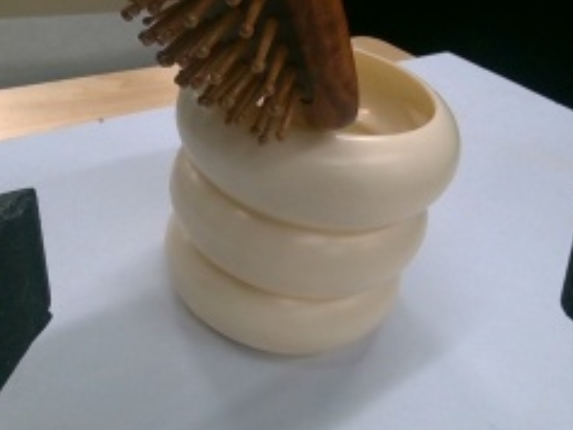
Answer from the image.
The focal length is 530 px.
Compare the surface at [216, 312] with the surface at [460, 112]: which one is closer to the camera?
the surface at [216, 312]
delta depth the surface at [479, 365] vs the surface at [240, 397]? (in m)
roughly 0.037 metres
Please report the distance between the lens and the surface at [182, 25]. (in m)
roughly 0.119 metres
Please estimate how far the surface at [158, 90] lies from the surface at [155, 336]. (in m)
roughly 0.247 metres
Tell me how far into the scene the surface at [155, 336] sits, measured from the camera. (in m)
roughly 0.209 metres
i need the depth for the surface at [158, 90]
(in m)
roughly 0.401 metres
